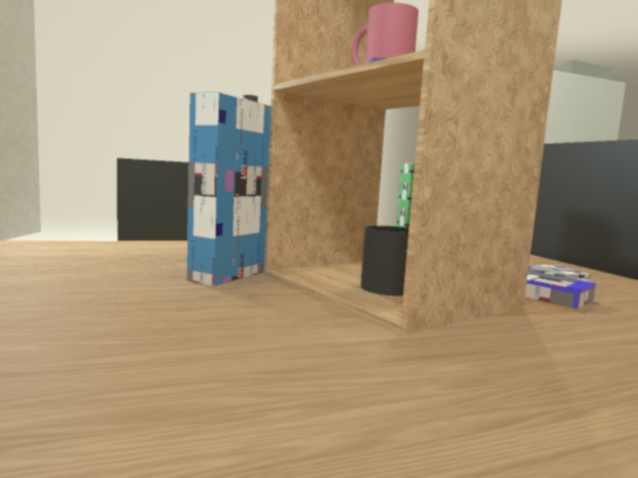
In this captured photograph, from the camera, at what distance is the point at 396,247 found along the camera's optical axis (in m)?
0.631

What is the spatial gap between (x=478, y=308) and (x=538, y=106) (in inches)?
10.86

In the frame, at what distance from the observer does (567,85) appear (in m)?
1.748

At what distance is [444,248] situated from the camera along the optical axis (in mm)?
527

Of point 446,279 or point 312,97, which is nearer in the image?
point 446,279

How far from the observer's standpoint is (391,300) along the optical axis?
0.620 metres

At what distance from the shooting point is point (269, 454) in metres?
0.282

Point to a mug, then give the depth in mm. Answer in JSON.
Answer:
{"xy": [388, 32], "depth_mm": 598}

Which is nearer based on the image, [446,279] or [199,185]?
[446,279]

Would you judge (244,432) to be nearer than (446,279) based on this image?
Yes

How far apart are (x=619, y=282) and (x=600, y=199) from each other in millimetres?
216

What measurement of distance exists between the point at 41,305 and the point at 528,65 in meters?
0.660

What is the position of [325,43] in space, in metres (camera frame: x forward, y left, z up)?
(0.757, -0.011, 0.324)

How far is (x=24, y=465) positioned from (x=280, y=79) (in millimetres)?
605

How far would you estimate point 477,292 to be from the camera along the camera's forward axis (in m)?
0.580

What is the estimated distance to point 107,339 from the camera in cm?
44.9

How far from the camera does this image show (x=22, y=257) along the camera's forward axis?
0.786m

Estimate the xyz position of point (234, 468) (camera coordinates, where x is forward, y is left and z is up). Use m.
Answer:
(0.267, 0.049, -0.134)

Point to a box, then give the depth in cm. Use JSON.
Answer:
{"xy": [226, 187], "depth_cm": 66.6}
